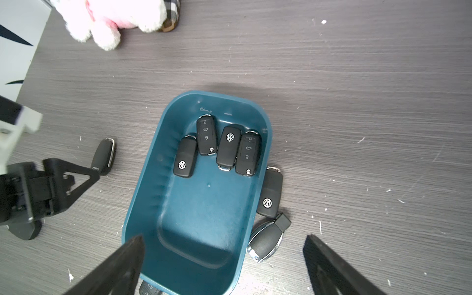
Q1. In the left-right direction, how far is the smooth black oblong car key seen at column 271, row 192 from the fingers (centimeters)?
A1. 6.0 centimeters to the right.

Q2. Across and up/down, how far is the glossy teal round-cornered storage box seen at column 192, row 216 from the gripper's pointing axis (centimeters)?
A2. 6.3 centimeters to the left, then 13.0 centimeters down.

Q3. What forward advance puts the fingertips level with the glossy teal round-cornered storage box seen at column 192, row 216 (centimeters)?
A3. Approx. 13.6 centimeters.

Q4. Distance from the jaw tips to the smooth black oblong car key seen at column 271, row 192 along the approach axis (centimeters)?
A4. About 13.0 centimeters.

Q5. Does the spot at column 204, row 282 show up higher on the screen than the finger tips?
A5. No.

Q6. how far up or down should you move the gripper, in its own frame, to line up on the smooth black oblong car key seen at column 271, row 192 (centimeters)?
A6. 7.5 centimeters down.

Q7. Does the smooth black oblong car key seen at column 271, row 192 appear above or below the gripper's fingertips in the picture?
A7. Above.

